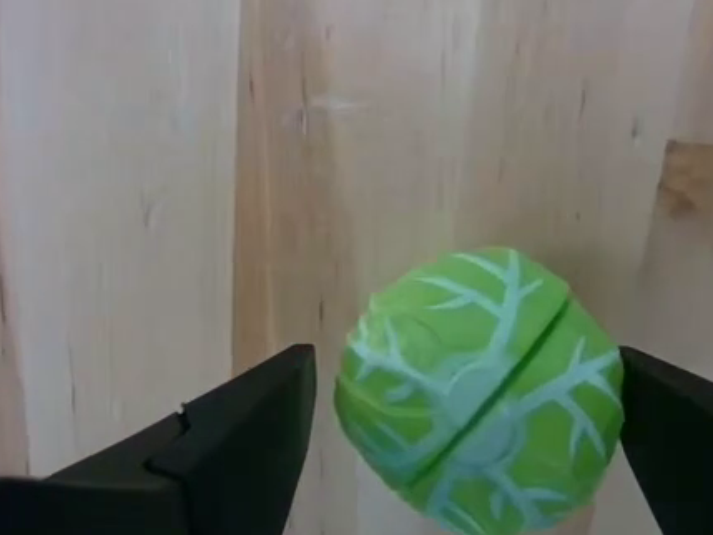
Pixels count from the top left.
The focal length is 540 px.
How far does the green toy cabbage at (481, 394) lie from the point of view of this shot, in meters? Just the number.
0.084
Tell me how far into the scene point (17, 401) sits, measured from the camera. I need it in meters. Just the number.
0.128
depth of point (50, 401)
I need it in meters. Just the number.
0.129
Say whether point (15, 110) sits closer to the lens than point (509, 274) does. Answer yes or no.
no
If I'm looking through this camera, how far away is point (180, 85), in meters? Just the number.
0.114
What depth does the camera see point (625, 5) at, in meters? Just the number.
0.112
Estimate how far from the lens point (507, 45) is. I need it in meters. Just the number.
0.113
